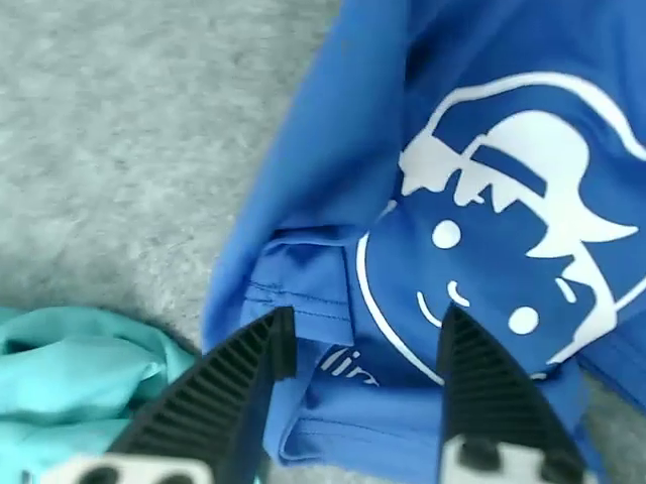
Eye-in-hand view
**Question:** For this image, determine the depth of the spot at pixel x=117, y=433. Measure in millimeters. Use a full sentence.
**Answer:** The spot at pixel x=117, y=433 appears at a camera distance of 186 mm.

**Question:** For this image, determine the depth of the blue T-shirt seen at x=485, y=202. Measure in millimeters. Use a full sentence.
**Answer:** The blue T-shirt seen at x=485, y=202 appears at a camera distance of 180 mm.

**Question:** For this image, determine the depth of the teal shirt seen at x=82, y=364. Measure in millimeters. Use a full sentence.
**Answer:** The teal shirt seen at x=82, y=364 appears at a camera distance of 180 mm.

